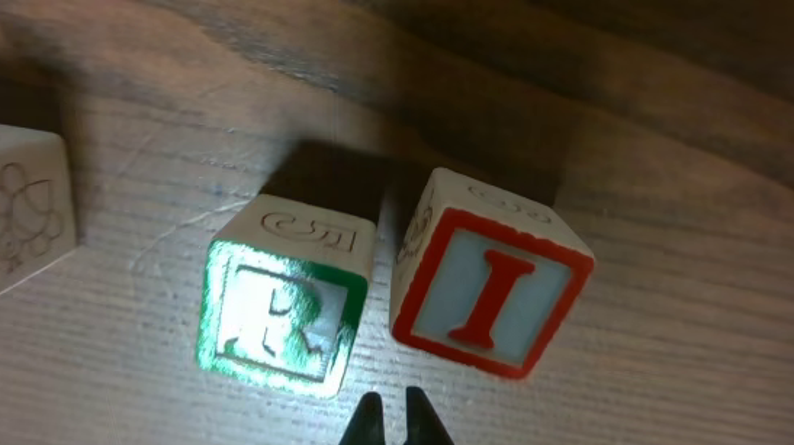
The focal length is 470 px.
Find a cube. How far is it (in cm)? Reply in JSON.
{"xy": [289, 254], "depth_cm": 8.4}
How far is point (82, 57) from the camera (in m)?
0.102
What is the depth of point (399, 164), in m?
0.107
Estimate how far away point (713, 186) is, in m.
0.105
